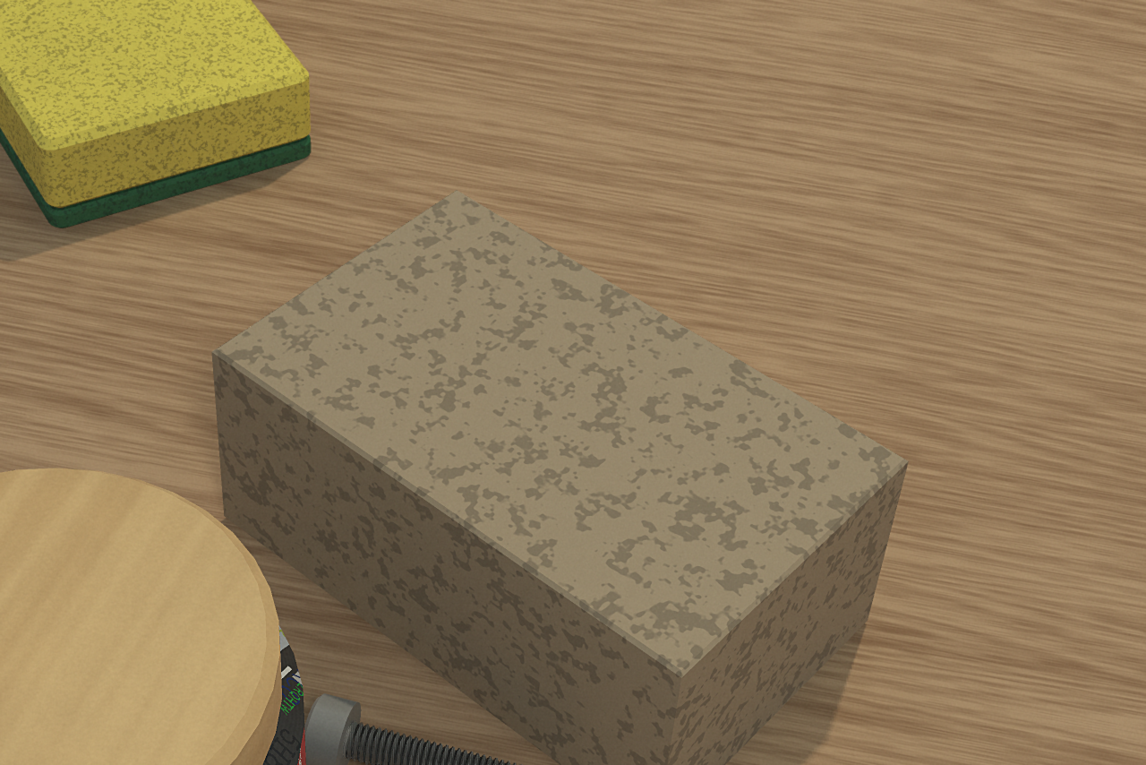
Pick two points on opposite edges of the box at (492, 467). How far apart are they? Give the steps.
Physical size ≈ 14.0 cm
Endpoints: (253, 324), (822, 665)
Size in the image = sqrt((822 - 253)^2 + (665 - 324)^2) = 663 px
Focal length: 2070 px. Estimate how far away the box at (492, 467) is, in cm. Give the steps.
Depth = focal length * physical size / size in the image = 2070 * 14.0 / 663 = 43.7 cm
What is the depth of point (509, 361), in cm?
43.1
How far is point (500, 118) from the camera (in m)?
0.577
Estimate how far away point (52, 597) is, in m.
0.323
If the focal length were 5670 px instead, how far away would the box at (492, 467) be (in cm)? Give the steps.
Depth = focal length * physical size / size in the image = 5670 * 14.0 / 663 = 119.7 cm
